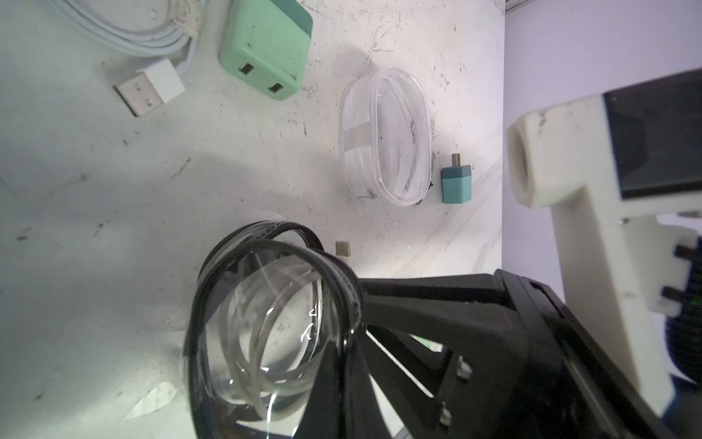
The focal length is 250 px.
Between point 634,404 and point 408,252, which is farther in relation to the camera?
point 408,252

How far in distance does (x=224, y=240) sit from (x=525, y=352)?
0.461 ft

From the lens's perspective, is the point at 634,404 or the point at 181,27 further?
the point at 181,27

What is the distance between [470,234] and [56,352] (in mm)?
456

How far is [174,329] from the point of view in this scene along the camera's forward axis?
122 mm

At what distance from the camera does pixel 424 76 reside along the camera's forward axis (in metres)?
0.30

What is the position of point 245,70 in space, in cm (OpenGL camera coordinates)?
(-5.4, 7.4, -13.4)

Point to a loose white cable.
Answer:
(133, 30)

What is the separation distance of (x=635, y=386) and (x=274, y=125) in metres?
0.19

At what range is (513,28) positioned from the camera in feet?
1.98

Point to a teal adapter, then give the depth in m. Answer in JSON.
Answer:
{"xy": [456, 183], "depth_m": 0.320}

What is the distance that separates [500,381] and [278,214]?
5.31 inches

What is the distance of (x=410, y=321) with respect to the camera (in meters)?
0.10

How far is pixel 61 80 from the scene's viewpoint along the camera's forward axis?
9.5 cm

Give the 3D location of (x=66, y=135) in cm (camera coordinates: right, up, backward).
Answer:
(-10.9, 3.0, -9.6)

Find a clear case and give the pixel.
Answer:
(387, 137)

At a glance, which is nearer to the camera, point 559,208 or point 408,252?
point 559,208

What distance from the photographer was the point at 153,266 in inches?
4.56

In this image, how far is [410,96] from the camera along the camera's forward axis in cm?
21.3

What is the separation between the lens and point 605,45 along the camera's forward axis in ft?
1.62
